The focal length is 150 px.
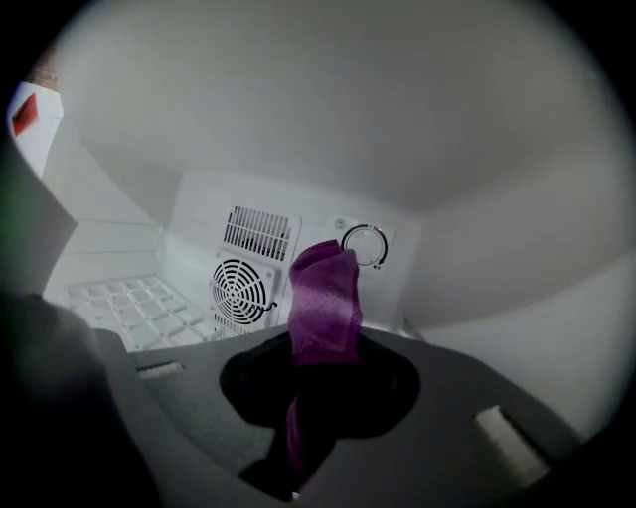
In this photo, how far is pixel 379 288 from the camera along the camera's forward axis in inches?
5.17

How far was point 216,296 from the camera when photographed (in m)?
0.156

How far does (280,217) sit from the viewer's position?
14.3 cm

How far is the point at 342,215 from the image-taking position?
0.134 metres

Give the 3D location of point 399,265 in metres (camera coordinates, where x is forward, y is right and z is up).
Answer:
(0.127, 0.071, -0.012)

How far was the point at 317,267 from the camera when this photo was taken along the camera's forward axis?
10.1cm

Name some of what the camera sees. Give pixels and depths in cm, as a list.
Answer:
- round fan grille [241,290]: 14.7 cm
- purple cloth [325,298]: 8.8 cm
- dial [365,243]: 13.3 cm

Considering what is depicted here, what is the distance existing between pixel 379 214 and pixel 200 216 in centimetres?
21.2

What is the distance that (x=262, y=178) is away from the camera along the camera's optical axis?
0.140 meters

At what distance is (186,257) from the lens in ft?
0.557

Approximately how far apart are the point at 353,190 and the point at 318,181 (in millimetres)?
31

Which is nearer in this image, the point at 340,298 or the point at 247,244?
the point at 340,298

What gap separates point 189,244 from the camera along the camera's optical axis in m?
0.168

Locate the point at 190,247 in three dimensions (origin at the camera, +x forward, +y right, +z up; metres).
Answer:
(0.168, -0.178, 0.006)

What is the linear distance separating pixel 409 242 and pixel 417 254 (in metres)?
0.013

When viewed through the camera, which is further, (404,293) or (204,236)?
(204,236)

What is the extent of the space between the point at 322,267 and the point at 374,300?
0.218ft

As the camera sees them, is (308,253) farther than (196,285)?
No
